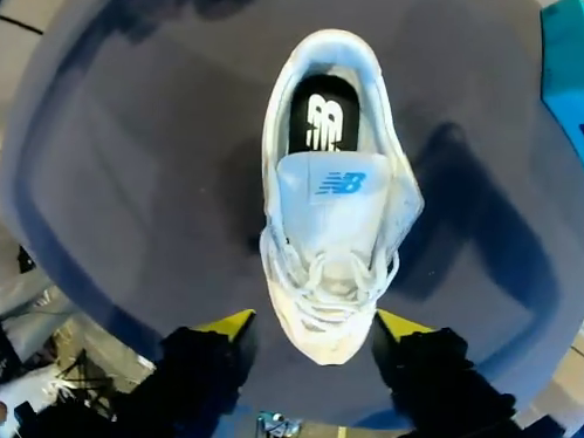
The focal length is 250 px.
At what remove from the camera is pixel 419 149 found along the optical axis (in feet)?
0.754

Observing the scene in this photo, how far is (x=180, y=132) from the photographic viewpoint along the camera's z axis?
9.20 inches

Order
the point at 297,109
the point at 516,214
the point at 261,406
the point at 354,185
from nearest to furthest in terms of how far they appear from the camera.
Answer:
the point at 354,185 → the point at 297,109 → the point at 516,214 → the point at 261,406

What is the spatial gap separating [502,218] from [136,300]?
1.636 ft

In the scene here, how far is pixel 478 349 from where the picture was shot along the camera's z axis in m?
0.273

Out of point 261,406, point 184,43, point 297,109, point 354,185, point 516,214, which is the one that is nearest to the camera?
point 354,185

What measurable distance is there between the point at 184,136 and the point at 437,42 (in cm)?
31.5

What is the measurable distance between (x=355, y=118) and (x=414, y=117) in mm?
89

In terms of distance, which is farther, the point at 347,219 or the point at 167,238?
the point at 167,238

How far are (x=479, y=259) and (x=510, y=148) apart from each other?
0.525 feet

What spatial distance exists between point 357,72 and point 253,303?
243 millimetres

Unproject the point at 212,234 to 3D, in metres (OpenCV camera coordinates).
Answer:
(-0.084, 0.016, 0.250)

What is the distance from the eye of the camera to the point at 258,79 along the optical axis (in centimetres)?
22.3

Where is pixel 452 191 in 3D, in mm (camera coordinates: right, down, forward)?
(180, -32, 235)

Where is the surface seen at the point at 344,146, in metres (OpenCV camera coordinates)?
(0.042, -0.059, 0.192)

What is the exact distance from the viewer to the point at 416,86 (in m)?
0.217

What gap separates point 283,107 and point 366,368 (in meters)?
0.319

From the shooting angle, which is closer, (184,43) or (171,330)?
(184,43)

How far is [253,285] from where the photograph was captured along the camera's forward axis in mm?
258

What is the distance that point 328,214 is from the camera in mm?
144

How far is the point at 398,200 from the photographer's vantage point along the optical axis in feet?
0.439

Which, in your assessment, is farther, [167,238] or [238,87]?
[167,238]

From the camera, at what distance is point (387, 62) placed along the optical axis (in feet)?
0.702
